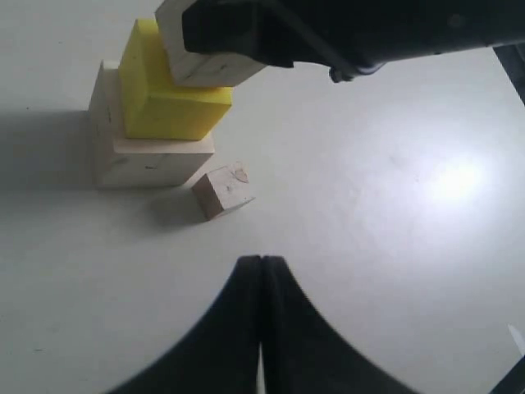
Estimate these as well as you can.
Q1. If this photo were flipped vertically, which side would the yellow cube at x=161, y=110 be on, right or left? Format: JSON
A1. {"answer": "left"}

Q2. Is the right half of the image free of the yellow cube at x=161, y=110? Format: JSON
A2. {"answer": "yes"}

